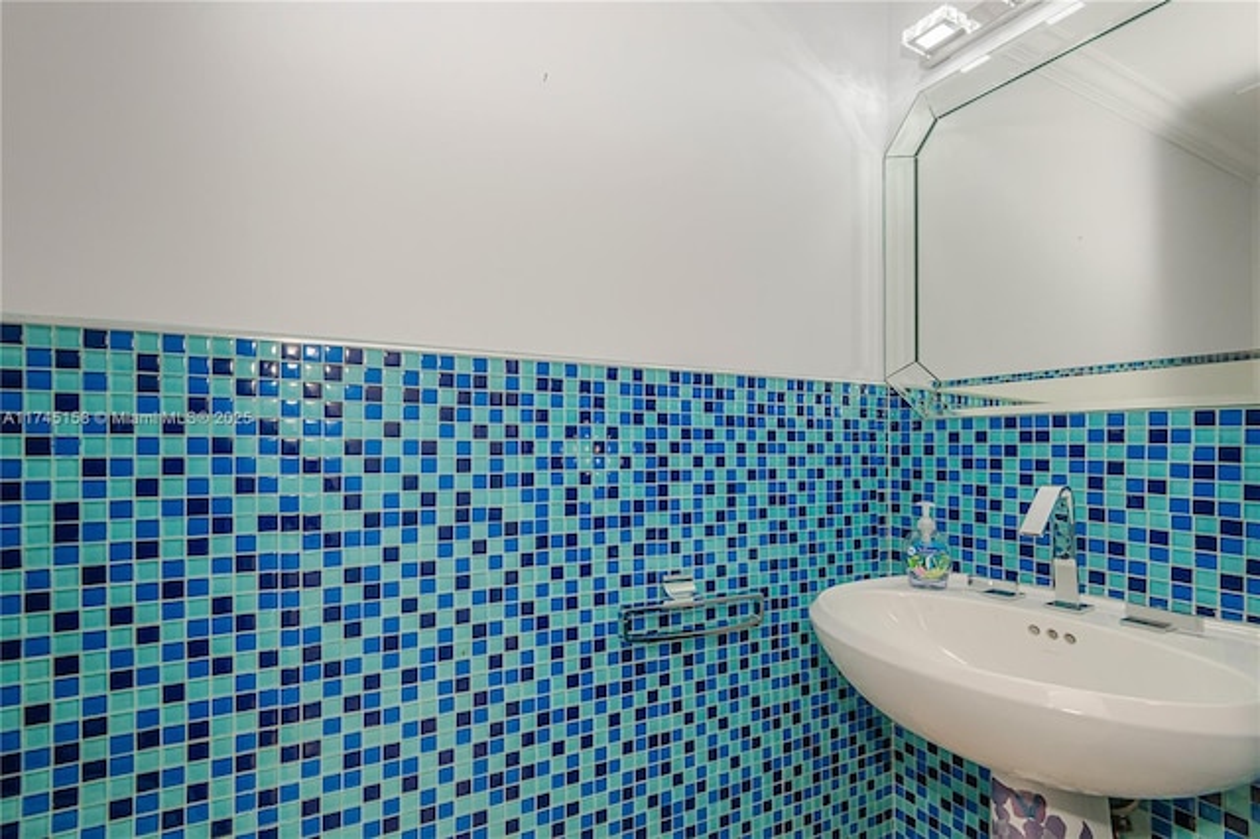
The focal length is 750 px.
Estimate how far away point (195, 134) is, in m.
0.915
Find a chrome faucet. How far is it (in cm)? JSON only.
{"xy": [1062, 542], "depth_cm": 116.5}
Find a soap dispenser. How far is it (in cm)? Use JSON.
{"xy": [928, 552], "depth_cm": 131.5}
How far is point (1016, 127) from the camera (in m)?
1.285
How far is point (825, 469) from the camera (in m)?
1.386
